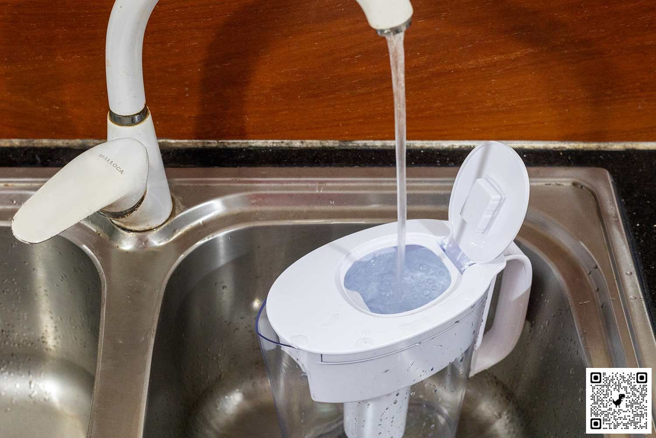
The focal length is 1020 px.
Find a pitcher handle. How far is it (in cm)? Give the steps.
Pixel: (506, 311)
Edges: (488, 368), (523, 253)
Apparent size = sqrt((523 - 488)^2 + (368 - 253)^2) = 120 px
Real size ≈ 10.2 cm
Depth = focal length * real size / apparent size = 1020 * 10.2 / 120 = 86.7 cm
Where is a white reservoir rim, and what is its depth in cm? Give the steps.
Pixel: (355, 327)
Edges: (268, 314), (504, 264)
Apparent size = sqrt((504 - 268)^2 + (314 - 264)^2) = 241 px
Real size ≈ 18.2 cm
Depth = focal length * real size / apparent size = 1020 * 18.2 / 241 = 77.0 cm
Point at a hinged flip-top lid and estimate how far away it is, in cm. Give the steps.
Pixel: (488, 202)
Edges: (476, 262), (500, 144)
Apparent size = sqrt((500 - 476)^2 + (262 - 144)^2) = 120 px
Real size ≈ 9.4 cm
Depth = focal length * real size / apparent size = 1020 * 9.4 / 120 = 79.9 cm
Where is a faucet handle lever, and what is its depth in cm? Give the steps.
Pixel: (86, 190)
Edges: (12, 231), (146, 153)
Apparent size = sqrt((146 - 12)^2 + (231 - 153)^2) = 155 px
Real size ≈ 11.9 cm
Depth = focal length * real size / apparent size = 1020 * 11.9 / 155 = 78.3 cm
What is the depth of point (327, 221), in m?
0.934
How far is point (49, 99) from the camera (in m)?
0.983
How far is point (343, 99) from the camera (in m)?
0.973
